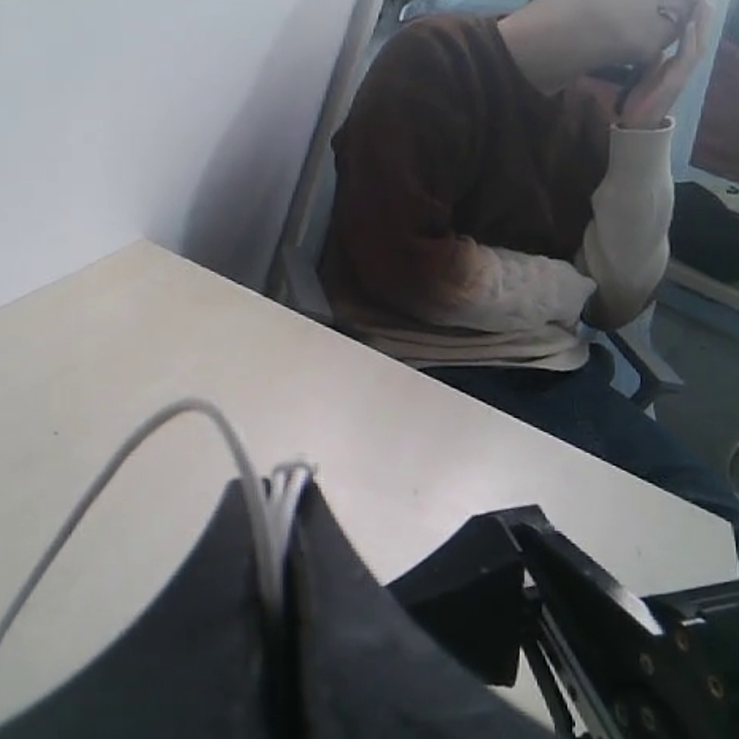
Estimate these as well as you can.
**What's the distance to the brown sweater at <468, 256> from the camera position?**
Approximately 97.6 centimeters.

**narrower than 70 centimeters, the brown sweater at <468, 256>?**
Yes.

